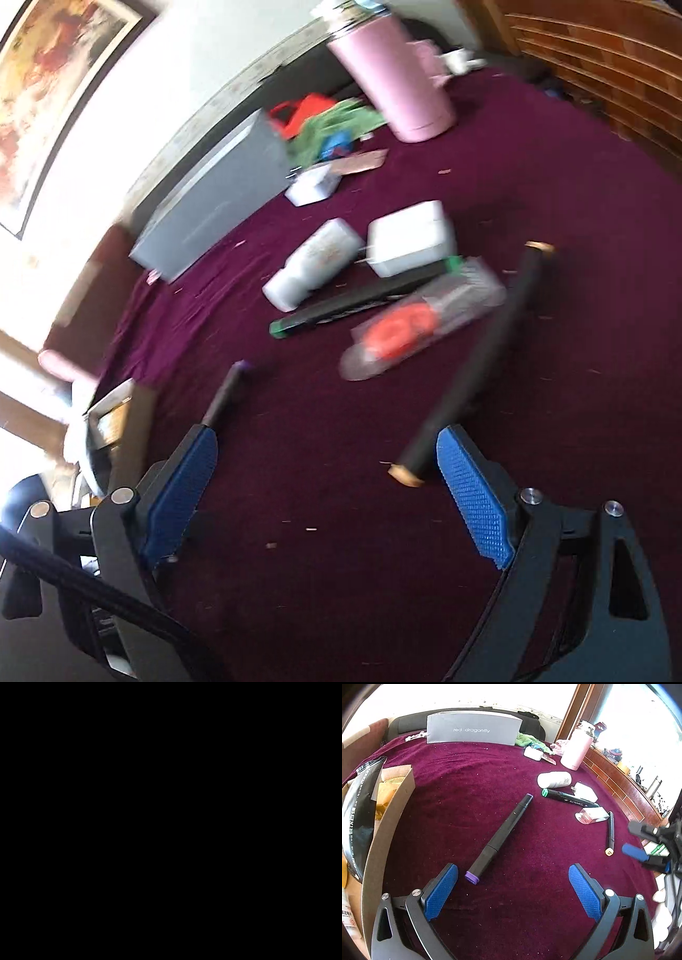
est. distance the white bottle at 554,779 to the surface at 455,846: 203mm
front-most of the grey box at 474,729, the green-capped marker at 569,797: the green-capped marker
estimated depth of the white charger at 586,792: 245mm
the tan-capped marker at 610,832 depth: 198mm
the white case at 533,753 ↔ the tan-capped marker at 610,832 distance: 279mm
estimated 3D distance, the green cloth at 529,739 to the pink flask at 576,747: 188mm
